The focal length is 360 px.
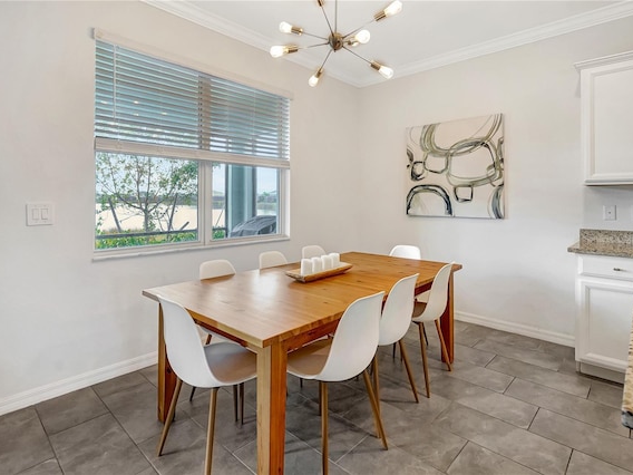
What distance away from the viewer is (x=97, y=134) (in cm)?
238

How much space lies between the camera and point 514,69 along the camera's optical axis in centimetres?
334

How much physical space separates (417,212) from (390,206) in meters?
0.37

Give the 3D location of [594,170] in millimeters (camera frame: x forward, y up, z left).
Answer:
(2712, 498, -2051)

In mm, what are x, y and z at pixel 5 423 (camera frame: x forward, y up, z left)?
(1964, -1035, 1739)

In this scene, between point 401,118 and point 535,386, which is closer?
point 535,386

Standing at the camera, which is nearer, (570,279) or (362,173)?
(570,279)

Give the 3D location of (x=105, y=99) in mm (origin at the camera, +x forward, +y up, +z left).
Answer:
(2407, 935, 1436)

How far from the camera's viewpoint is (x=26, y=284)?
212cm

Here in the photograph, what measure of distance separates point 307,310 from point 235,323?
0.34 meters

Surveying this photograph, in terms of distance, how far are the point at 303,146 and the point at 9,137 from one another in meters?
2.47

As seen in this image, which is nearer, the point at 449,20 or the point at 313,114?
the point at 449,20

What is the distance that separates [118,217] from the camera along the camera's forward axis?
2.59 metres

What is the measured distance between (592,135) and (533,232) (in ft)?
3.05

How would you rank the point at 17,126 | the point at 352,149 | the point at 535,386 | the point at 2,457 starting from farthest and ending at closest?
1. the point at 352,149
2. the point at 535,386
3. the point at 17,126
4. the point at 2,457

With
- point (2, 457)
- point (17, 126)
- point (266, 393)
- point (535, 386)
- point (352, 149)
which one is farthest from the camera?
point (352, 149)

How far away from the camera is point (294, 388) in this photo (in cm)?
240

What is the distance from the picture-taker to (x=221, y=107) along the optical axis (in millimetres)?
3070

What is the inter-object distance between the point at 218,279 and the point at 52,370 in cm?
121

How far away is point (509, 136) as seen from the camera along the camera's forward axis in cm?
337

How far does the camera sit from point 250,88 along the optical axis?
328cm

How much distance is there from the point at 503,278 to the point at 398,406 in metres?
1.95

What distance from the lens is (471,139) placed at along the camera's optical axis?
11.7ft
